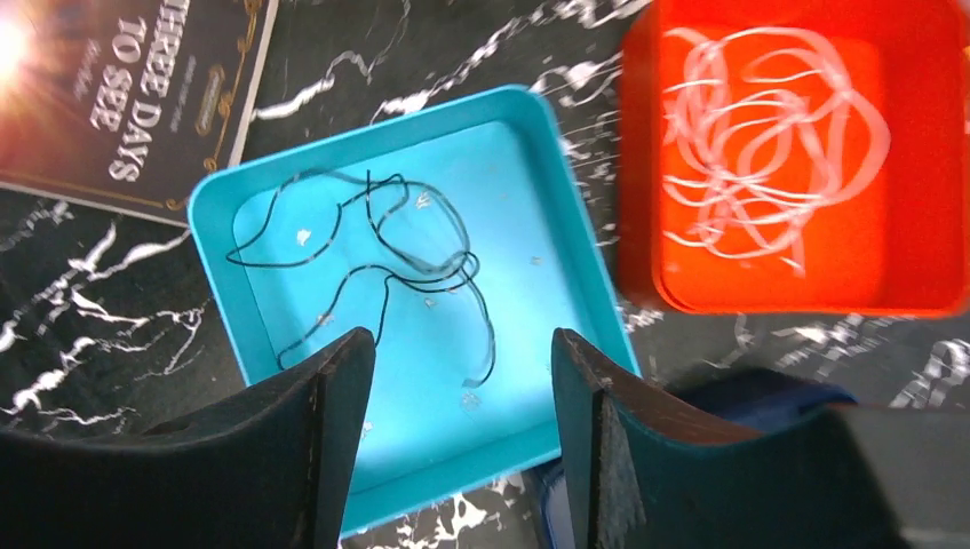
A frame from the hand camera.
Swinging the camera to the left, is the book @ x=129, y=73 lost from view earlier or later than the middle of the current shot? Later
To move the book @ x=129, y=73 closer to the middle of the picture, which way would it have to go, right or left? Right
